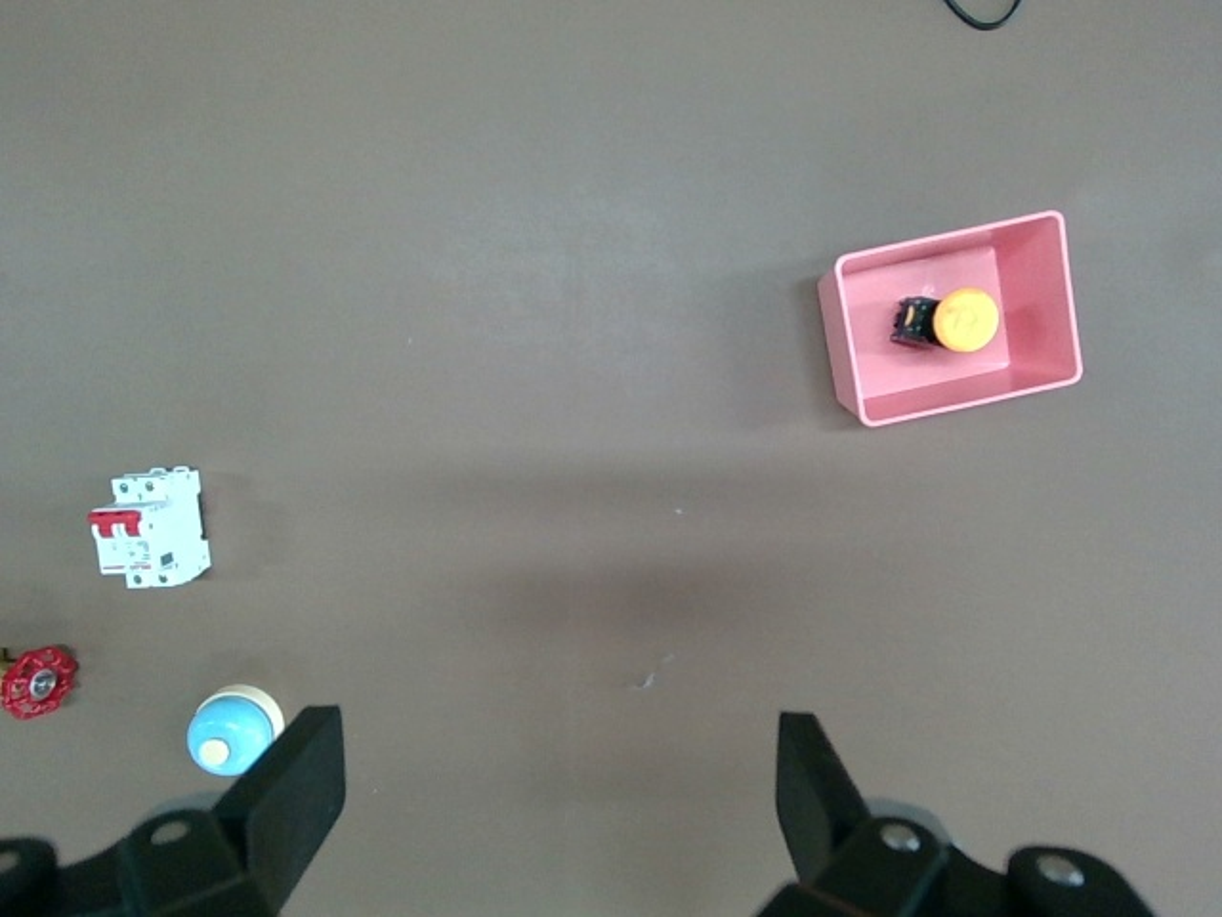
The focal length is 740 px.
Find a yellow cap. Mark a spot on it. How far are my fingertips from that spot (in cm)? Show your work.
Where the fingertips would meet: at (567, 730), depth ~ 16.4 cm
Yellow cap: at (965, 316), depth ~ 44.7 cm
Forward = object depth - fingertip depth = 44.7 - 16.4 = 28.3 cm
Right of the fingertips ~ 22.3 cm
Down from the fingertips ~ -14.8 cm
Distance = sqrt(forward**2 + right**2 + down**2) = sqrt(28.3**2 + 22.3**2 + (-14.8)**2) = 39.0 cm
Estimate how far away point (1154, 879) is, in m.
0.592
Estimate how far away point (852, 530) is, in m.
0.551
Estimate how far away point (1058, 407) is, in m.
0.540
